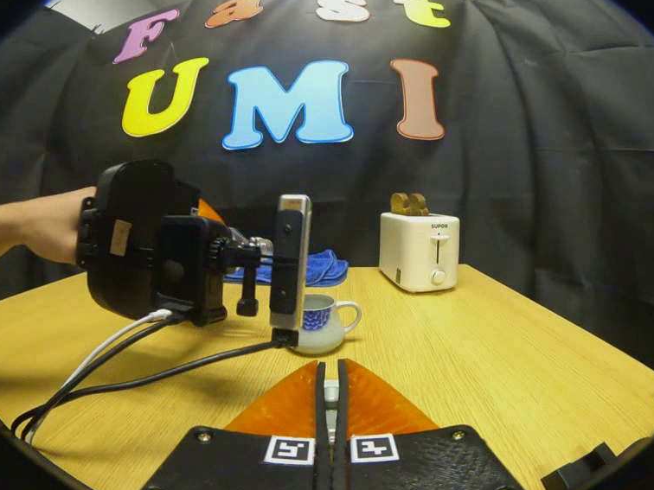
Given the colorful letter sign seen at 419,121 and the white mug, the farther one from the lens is the colorful letter sign.
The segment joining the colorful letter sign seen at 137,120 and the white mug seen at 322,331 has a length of 85.5 cm.
